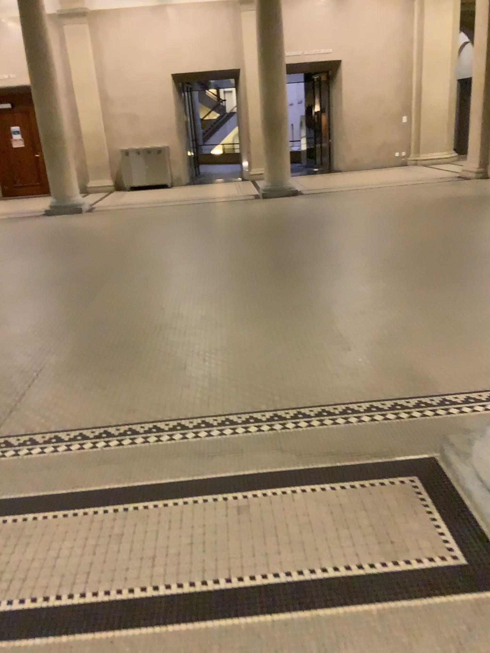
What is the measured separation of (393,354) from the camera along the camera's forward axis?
3320 mm

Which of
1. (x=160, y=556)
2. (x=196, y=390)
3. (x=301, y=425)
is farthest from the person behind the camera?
(x=196, y=390)

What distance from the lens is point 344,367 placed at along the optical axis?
321 cm

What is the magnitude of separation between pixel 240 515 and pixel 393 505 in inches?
22.8

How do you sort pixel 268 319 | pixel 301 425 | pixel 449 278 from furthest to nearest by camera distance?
1. pixel 449 278
2. pixel 268 319
3. pixel 301 425

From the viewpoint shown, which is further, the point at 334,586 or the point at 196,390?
the point at 196,390

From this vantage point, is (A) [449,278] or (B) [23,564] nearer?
(B) [23,564]

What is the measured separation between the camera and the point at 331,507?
2068mm

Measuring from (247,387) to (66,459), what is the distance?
1034 millimetres

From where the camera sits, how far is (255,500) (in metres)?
2.14

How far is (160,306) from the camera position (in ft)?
15.0

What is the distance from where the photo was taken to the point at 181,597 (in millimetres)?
1729

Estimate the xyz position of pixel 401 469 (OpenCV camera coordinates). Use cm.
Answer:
(65, 62, 225)

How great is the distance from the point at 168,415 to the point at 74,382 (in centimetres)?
80

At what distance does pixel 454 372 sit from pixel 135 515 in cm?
188

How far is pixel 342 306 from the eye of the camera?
4227 mm

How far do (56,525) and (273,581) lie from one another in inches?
34.6

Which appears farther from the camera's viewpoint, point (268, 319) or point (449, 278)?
point (449, 278)

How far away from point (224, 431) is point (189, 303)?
2.07m

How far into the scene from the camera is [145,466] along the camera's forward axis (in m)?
2.42

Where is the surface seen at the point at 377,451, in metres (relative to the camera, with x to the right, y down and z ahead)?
(0.59, 0.58, 2.38)

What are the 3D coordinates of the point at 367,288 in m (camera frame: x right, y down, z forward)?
(1.04, -0.26, 4.59)

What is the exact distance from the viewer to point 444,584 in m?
1.70
